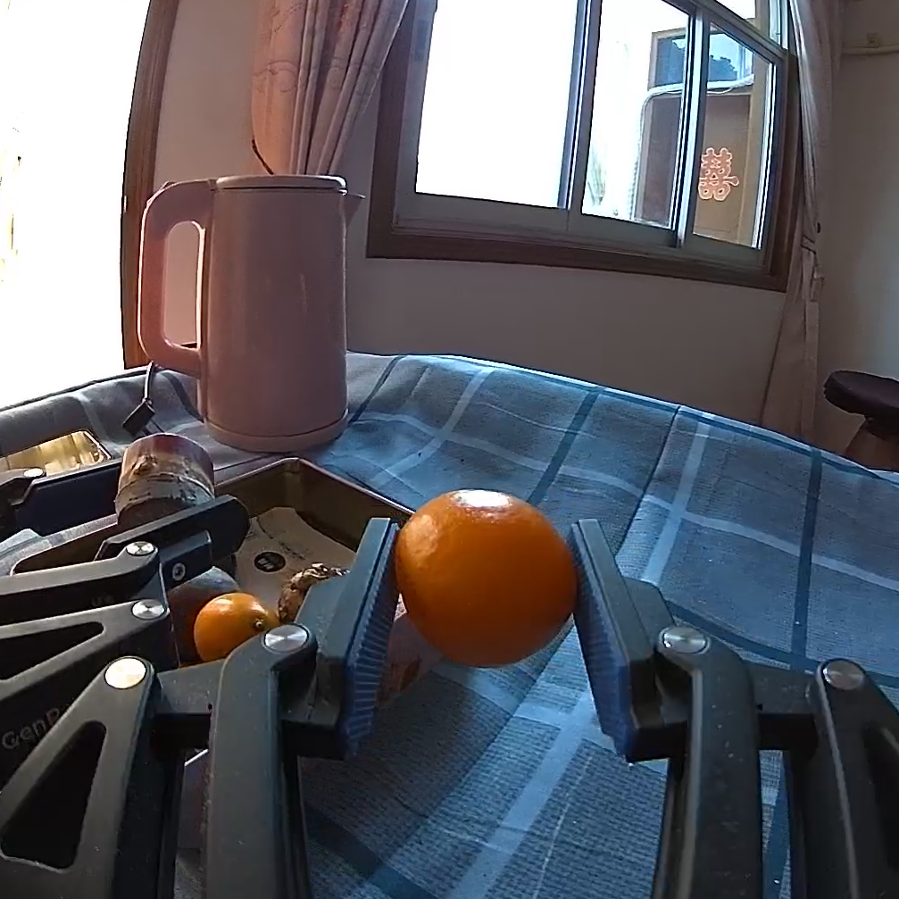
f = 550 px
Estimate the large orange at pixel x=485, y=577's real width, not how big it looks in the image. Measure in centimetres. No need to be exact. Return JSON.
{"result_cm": 3}
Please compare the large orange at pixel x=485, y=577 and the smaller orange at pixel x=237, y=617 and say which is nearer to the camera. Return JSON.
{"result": "large orange"}
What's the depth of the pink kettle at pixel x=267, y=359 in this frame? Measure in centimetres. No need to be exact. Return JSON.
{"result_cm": 42}
